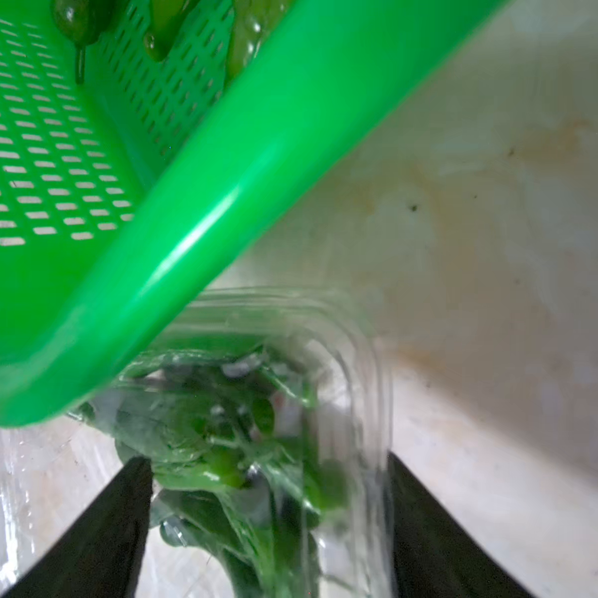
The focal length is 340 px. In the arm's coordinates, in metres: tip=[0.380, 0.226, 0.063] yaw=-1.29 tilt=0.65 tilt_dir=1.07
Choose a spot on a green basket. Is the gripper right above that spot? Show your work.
Green basket: at (50, 206)
Spot straight below the gripper: (317, 421)
Offset right in the image ≈ -0.094 m
Offset up in the image ≈ 0.082 m
Image right, in the arm's axes = (cos(yaw), sin(yaw)) = (cos(-1.29), sin(-1.29)) = (0.277, -0.961)
Image up, in the arm's axes = (-sin(yaw), cos(yaw)) = (0.961, 0.277)
Move = offset right × image right + offset up × image up = -0.094 × (0.277, -0.961) + 0.082 × (0.961, 0.277) = (0.053, 0.113) m
Goal = tip + move = (0.380, 0.226) + (0.053, 0.113) = (0.433, 0.339) m
Distance to move = √(0.053² + 0.113²) = 0.125 m
Lined up (within 0.02 m)? 0.125 ≥ 0.02, so no
